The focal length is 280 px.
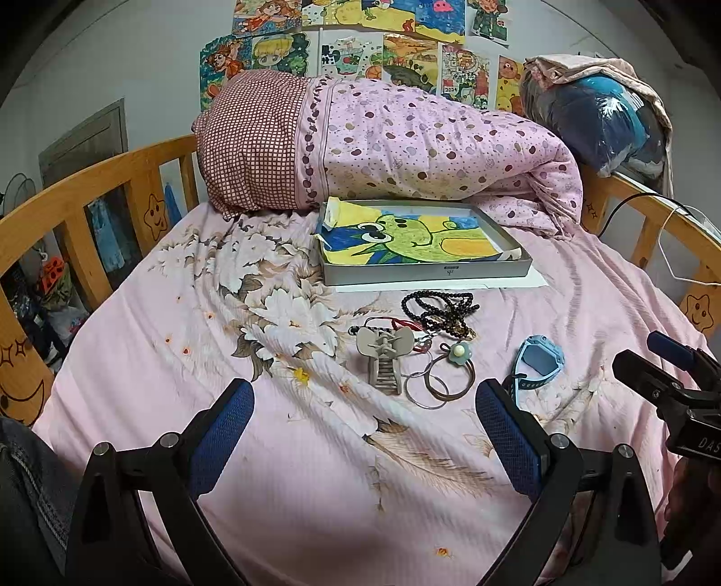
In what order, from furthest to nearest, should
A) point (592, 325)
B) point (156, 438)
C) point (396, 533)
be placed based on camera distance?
point (592, 325), point (156, 438), point (396, 533)

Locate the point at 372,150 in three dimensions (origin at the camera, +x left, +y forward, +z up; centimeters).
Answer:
(-2.1, 47.5, 29.5)

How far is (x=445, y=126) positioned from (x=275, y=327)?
524mm

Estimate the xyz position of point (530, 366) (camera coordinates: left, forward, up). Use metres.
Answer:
(-0.195, 0.272, -0.072)

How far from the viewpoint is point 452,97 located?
985 mm

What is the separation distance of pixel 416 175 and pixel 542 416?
1.545 feet

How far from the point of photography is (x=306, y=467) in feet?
0.603

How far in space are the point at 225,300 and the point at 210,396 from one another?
0.141 m

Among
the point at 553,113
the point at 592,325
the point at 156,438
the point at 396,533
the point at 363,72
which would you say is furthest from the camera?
the point at 363,72

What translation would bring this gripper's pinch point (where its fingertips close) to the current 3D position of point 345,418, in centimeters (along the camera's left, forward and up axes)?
(1.4, 9.3, -6.3)

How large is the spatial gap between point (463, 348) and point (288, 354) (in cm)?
17.6

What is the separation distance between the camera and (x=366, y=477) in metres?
0.179

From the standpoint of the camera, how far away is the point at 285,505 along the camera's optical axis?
15.6cm

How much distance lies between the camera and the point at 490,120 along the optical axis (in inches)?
19.03

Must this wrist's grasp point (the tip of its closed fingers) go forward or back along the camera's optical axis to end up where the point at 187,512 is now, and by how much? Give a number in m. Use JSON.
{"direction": "back", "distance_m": 0.091}

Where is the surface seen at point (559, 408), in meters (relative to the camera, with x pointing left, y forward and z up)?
(-0.208, 0.221, -0.109)

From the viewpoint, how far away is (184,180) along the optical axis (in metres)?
0.574

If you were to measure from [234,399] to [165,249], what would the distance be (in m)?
0.436

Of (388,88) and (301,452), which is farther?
(388,88)

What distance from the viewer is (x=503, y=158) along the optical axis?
46.3cm

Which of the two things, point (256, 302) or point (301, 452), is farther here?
point (256, 302)

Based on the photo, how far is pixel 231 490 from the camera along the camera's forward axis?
15.9 centimetres

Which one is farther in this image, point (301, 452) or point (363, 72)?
point (363, 72)

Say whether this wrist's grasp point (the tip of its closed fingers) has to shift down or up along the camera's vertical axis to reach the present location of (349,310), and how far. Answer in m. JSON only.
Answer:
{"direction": "up", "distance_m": 0.027}

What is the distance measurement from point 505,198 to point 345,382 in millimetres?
599

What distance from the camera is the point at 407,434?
0.683ft

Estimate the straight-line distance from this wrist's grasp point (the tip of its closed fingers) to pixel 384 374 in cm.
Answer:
13.5
